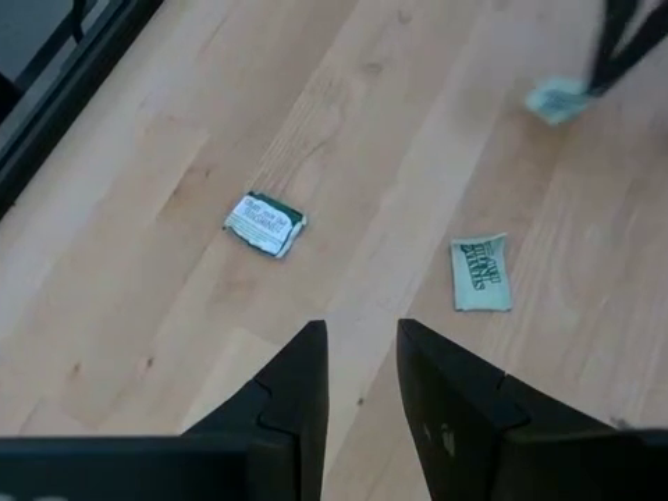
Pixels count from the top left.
[request] Does the folded packet located at (267, 224) stay within the width that fits between gripper fingers opened to 5 inches?
[reply] Yep
[request] where is the flat packet located at (482, 272) relative to the folded packet located at (267, 224) in camera left/right, up/down, forward/back terms?
[reply] Right by 6 inches, then down by 1 inch, then back by 1 inch
[request] Quick check: is the flat packet located at (482, 272) more than 3 inches wide?
[reply] Nope
